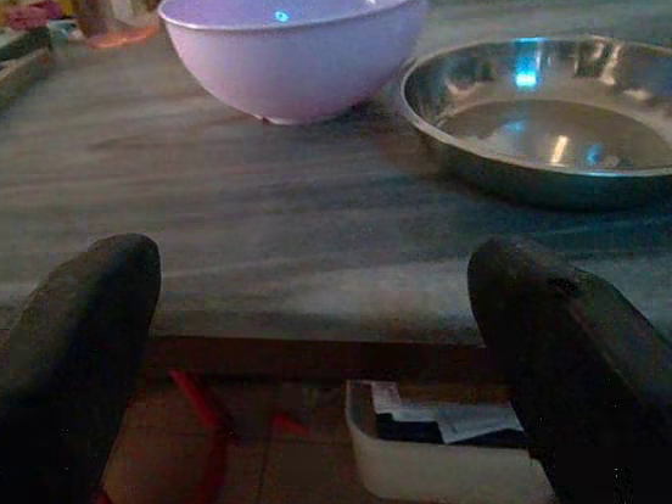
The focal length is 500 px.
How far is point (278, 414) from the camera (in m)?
0.905
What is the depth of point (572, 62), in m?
0.238
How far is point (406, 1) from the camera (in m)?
0.207
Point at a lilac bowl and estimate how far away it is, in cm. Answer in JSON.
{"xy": [295, 32], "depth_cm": 19.9}
